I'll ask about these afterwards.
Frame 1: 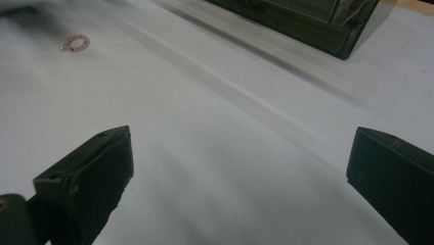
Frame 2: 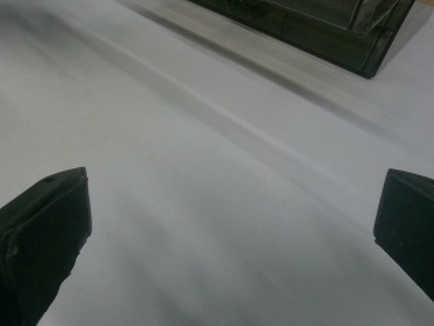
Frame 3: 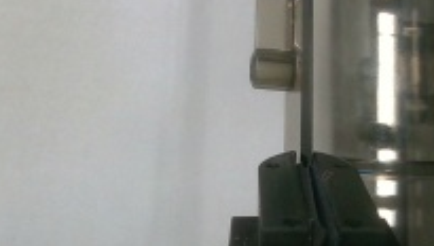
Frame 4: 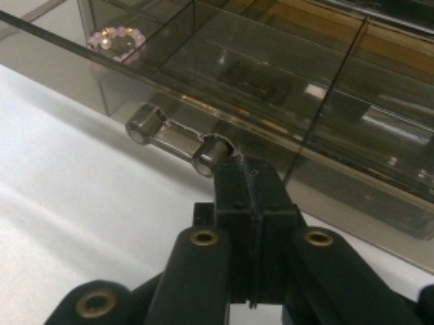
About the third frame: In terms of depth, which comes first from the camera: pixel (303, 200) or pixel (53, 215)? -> pixel (303, 200)
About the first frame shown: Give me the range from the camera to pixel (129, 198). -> around 0.135 m
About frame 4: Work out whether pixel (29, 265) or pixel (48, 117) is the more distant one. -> pixel (48, 117)
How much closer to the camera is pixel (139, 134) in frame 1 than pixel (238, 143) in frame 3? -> 0.037 m
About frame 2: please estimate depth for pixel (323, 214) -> around 0.154 m
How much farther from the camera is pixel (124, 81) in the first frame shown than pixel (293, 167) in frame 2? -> 0.027 m
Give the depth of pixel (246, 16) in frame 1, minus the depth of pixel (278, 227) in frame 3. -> 0.191 m
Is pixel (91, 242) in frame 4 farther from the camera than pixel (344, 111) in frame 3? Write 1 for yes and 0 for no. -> 0
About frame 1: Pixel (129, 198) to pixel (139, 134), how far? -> around 0.048 m
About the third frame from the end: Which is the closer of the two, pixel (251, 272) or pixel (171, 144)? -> pixel (251, 272)
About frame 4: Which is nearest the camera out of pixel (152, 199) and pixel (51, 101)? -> pixel (152, 199)
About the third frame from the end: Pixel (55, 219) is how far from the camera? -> around 0.063 m
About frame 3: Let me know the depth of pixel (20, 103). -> around 0.206 m
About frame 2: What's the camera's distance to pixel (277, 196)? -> around 0.159 m
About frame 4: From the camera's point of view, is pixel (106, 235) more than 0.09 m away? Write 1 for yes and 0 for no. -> 1
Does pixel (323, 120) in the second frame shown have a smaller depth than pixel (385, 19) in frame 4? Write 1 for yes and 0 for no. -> 1
